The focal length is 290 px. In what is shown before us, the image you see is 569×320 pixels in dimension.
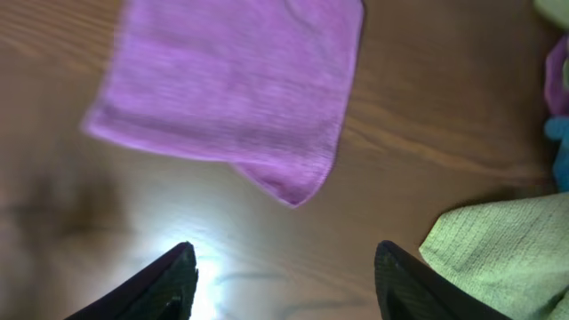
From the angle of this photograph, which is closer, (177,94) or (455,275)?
(455,275)

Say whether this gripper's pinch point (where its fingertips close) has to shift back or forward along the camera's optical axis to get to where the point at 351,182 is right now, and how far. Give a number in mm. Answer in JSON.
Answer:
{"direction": "forward", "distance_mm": 256}

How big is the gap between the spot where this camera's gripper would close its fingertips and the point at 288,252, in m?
0.271

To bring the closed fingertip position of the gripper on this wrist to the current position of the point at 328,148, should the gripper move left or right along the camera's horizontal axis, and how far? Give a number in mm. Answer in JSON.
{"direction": "right", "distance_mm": 57}

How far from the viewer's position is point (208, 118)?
0.360 m

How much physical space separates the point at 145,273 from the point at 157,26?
14.73 inches

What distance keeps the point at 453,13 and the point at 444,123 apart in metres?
0.134

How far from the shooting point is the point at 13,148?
0.374m

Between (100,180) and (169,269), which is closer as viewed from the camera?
(169,269)

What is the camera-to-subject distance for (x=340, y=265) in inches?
13.78

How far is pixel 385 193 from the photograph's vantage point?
1.143 feet

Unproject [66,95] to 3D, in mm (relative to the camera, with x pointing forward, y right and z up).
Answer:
(371, -280, 82)

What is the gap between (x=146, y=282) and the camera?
0.221 ft

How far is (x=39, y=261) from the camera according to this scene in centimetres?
37.1

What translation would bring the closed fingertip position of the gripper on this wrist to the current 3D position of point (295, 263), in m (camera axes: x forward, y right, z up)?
(0.258, 0.017, -0.094)

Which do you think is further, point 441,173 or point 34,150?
point 34,150

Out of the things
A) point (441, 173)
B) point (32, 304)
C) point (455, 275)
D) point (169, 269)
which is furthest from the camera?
point (32, 304)

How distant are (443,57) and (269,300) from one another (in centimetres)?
36.5

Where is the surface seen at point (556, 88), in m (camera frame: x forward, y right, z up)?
(0.332, 0.319, 0.082)

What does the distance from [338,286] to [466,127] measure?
24.7 centimetres

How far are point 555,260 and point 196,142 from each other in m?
0.392

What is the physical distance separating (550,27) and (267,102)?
0.349m

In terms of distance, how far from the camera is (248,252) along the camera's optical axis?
0.356 metres

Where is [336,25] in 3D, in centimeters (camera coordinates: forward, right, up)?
(35.0, 6.7, 16.2)

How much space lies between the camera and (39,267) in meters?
0.371

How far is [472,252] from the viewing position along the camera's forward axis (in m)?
0.305

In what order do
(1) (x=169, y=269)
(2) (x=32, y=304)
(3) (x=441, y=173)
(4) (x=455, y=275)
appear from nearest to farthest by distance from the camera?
(1) (x=169, y=269) < (4) (x=455, y=275) < (3) (x=441, y=173) < (2) (x=32, y=304)
